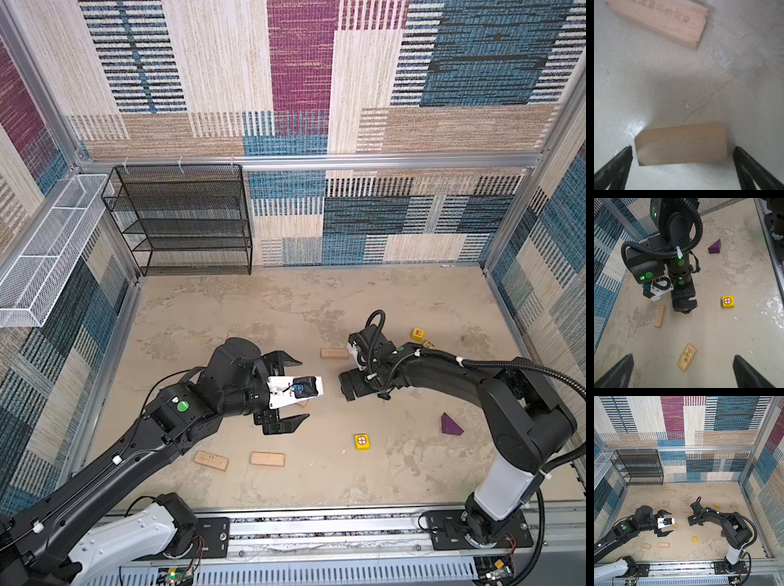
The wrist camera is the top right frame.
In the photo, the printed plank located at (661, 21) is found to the left of the gripper.
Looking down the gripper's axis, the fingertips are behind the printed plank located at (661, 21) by 2.9 centimeters.
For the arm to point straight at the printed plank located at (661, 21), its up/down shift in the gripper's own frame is 9.6 centimeters up.
